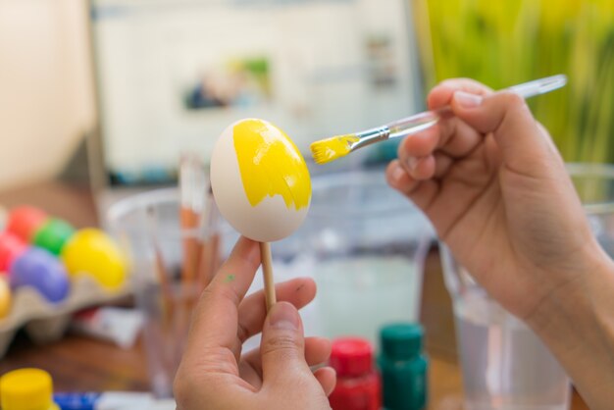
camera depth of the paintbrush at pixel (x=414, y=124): 594 mm
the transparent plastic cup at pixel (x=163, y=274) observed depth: 679 mm
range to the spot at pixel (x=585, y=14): 879 mm
